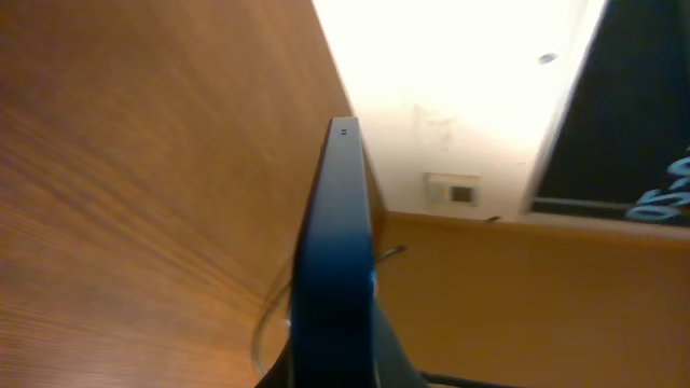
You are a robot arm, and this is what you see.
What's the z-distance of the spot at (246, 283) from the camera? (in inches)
Around 16.9 inches.

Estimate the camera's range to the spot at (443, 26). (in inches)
Around 19.5 inches.

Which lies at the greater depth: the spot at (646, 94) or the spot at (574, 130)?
The spot at (574, 130).

